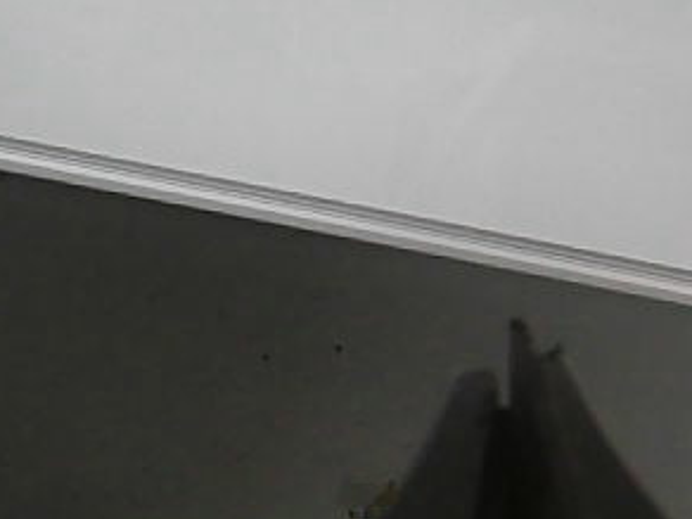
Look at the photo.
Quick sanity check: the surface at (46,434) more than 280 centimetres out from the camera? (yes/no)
no
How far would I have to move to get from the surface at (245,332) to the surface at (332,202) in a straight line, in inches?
28.2 inches
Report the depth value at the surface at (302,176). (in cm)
45.9 centimetres
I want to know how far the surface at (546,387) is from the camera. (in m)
0.107 metres
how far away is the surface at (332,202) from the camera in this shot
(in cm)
46.5 centimetres
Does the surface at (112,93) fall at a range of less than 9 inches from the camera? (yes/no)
no
